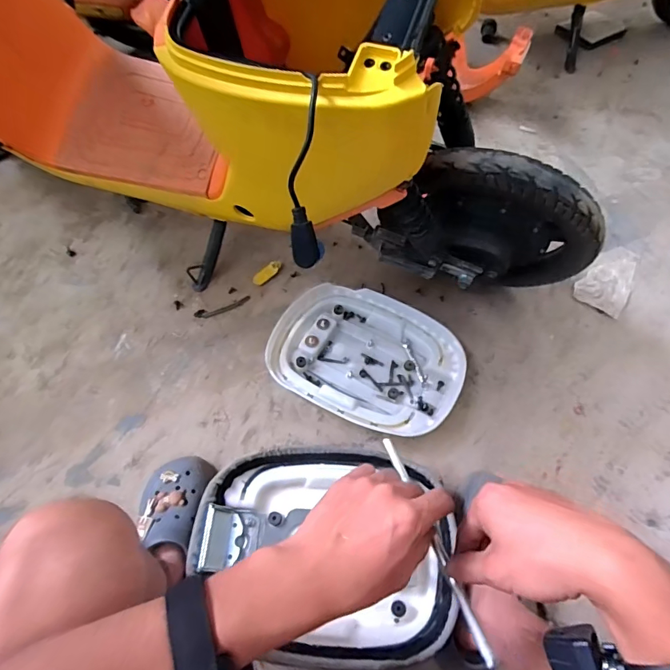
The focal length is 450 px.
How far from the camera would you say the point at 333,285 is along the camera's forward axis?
3.090 feet

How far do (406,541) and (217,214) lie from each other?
687mm

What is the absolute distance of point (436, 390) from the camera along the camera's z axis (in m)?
0.825

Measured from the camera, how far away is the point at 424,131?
466 mm

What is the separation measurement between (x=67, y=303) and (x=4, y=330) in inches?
4.65

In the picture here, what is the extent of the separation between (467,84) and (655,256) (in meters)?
0.681

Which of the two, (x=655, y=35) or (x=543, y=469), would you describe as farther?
(x=655, y=35)

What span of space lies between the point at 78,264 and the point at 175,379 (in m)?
0.378

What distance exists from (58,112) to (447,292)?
838mm

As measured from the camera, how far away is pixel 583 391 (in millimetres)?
830

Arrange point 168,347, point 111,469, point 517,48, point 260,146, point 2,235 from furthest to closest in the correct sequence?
point 517,48, point 2,235, point 168,347, point 111,469, point 260,146

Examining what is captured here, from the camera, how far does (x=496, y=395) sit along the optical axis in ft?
2.690

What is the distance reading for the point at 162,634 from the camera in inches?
9.77

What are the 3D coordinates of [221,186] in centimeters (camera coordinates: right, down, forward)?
(-20.1, -26.4, 79.0)

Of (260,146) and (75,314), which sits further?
(75,314)

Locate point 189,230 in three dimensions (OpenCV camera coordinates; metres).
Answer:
(-0.340, -0.245, 1.040)

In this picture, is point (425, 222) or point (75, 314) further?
point (75, 314)

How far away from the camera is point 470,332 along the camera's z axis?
90.0cm

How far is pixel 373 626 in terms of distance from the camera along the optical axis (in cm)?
59.3

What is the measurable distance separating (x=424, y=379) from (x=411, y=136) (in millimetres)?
481

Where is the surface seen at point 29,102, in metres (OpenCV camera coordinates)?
(-0.559, -0.425, 0.815)

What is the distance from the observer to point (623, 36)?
149.3 cm

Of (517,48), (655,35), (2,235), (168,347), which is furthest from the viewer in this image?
(655,35)
